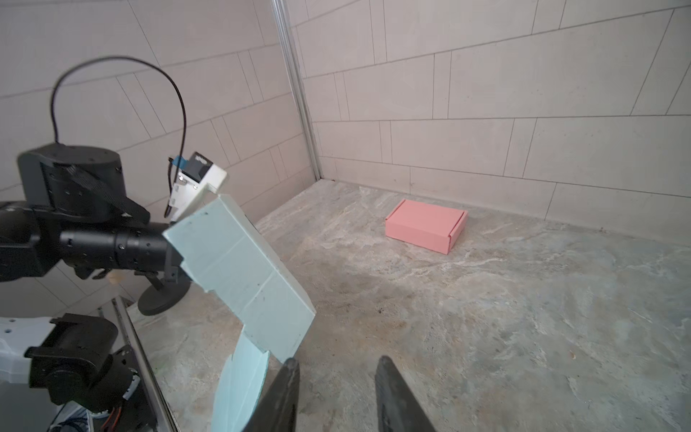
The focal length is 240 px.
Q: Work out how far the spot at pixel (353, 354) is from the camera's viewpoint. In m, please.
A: 0.387 meters
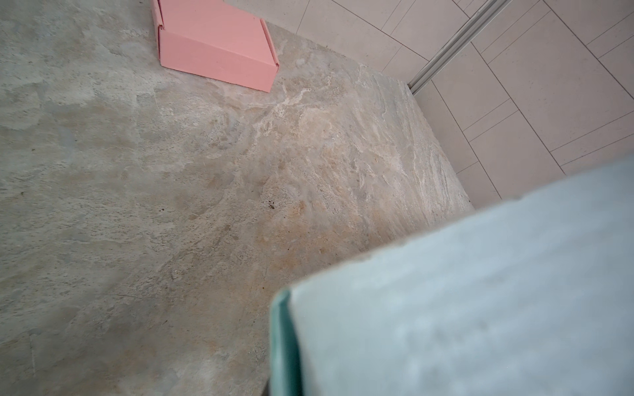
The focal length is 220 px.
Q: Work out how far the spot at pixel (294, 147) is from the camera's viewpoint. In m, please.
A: 0.341 meters
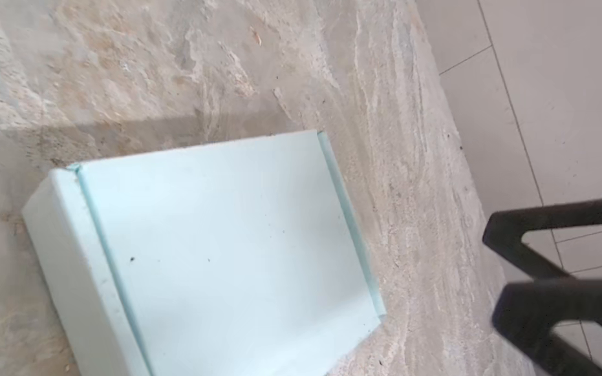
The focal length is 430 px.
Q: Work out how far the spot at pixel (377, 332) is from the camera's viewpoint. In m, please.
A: 0.310 meters
